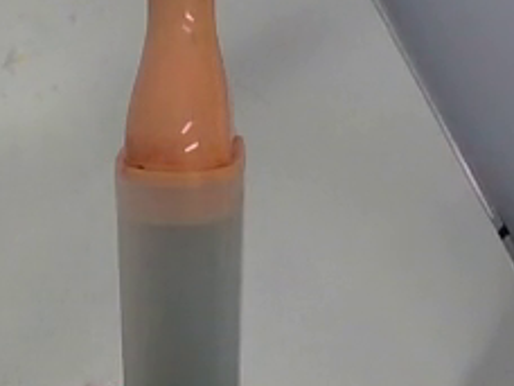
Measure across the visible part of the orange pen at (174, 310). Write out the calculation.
Real size: about 1.4 cm
Edge pixels: (120, 310), (240, 312)
Size in pixels = sqrt((240 - 120)^2 + (312 - 310)^2) = 120 px
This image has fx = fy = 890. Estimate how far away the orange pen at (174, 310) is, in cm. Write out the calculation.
Distance from the camera = focal length * real size / size in pixels = 890 * 1.4 / 120 = 10.4 cm
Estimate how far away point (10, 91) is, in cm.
39.6
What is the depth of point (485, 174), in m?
0.702
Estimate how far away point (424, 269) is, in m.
0.579
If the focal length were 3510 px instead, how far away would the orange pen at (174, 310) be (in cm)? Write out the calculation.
Distance from the camera = focal length * real size / size in pixels = 3510 * 1.4 / 120 = 41.0 cm
